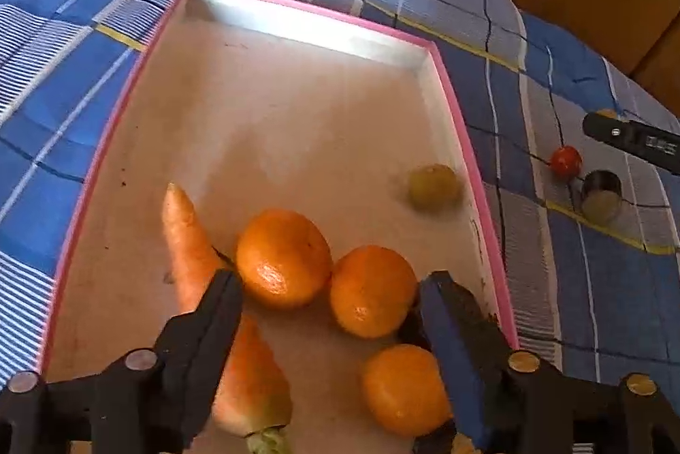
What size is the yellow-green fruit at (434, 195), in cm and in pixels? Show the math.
Real span ~ 2.8 cm
Endpoints: (433, 214), (436, 163)
Span in pixels = sqrt((436 - 433)**2 + (214 - 163)**2) = 51 px
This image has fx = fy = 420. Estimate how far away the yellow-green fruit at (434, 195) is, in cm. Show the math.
Depth = focal length * real span / span in pixels = 420 * 2.8 / 51 = 23.1 cm
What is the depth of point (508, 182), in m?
0.278
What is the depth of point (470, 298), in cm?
9.7
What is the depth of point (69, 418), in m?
0.061
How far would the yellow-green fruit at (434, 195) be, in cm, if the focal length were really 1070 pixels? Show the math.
Depth = focal length * real span / span in pixels = 1070 * 2.8 / 51 = 58.7 cm
